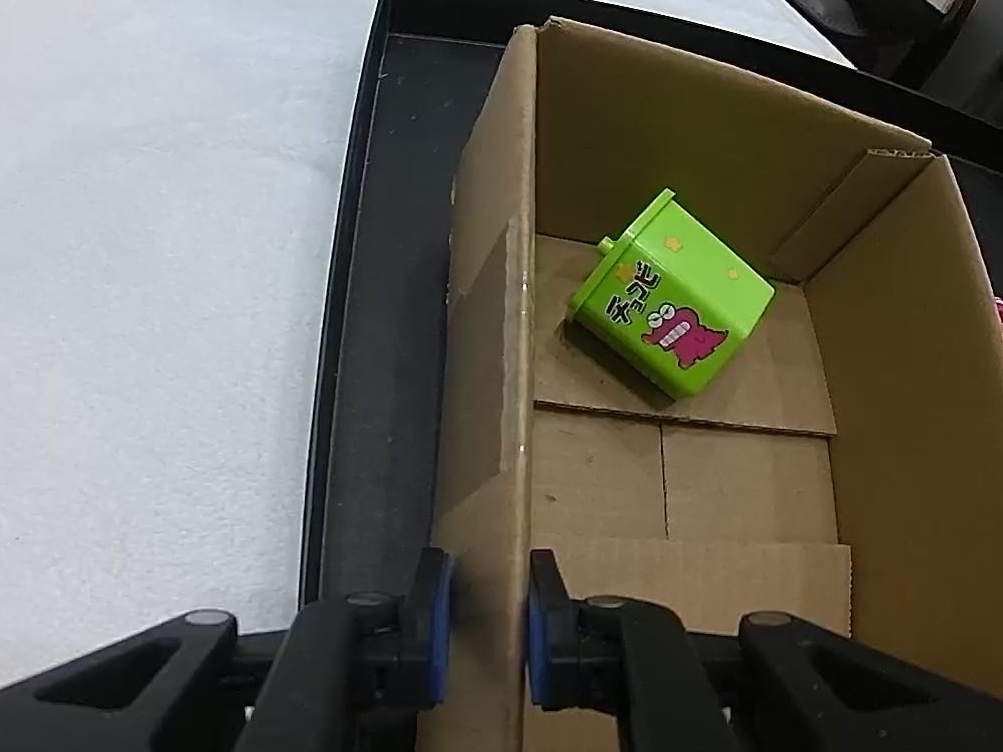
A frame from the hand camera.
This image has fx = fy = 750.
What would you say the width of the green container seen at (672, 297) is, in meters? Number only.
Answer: 0.052
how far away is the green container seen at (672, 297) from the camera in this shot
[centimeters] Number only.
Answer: 21.8
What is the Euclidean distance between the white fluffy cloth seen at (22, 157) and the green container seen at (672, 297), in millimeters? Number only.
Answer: 263
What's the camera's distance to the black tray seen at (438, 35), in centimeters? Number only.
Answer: 31.9
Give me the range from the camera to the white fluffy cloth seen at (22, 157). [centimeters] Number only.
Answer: 25.6
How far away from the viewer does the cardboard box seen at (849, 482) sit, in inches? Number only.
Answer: 9.6
